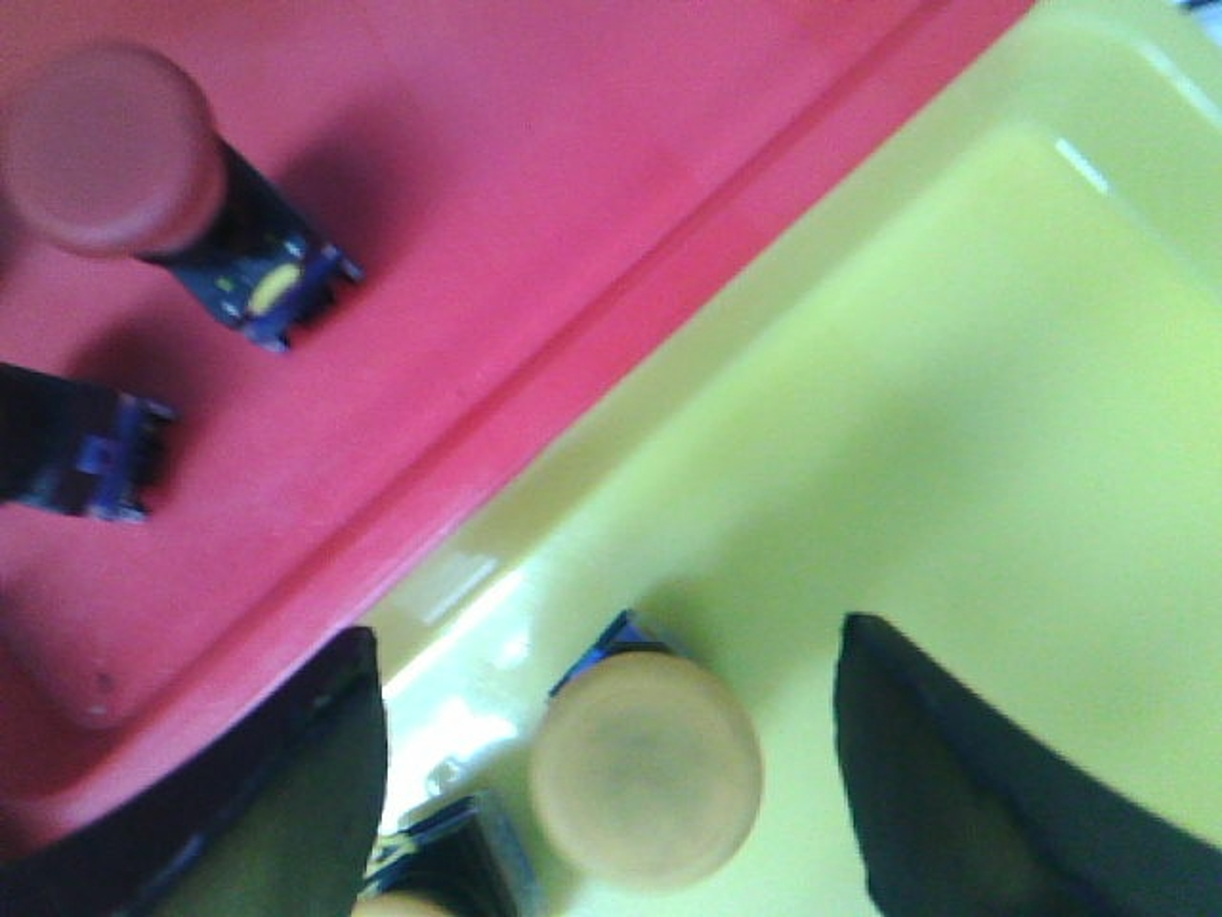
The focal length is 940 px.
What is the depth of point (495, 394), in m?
0.235
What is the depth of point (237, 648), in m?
0.203
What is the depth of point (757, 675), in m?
0.226
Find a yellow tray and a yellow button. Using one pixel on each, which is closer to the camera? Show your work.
Yellow tray: pixel (955, 421), depth ~ 22.9 cm
Yellow button: pixel (644, 770), depth ~ 15.4 cm
Compare the depths: 15.4 < 22.9
Closer: yellow button
